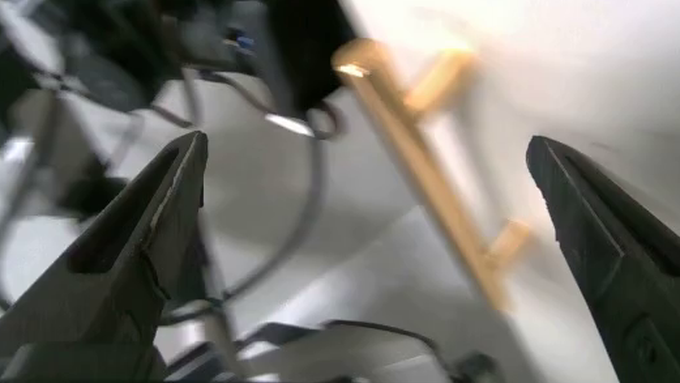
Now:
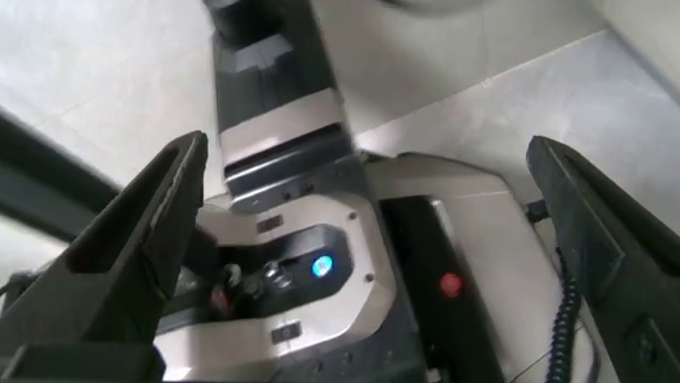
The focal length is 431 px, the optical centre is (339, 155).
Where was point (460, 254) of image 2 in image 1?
out of view
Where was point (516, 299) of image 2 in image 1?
out of view
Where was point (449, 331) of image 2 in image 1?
out of view
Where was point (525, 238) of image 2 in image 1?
out of view
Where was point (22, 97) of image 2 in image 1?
out of view
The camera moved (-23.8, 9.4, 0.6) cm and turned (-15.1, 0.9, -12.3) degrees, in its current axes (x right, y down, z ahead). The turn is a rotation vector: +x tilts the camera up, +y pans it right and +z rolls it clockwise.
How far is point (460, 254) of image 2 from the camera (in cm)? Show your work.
Match in image 1: out of view, so can't triangulate
Depth ≈ 64.8 cm
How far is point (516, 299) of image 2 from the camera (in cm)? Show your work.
Match in image 1: out of view, so can't triangulate
Depth ≈ 59.8 cm
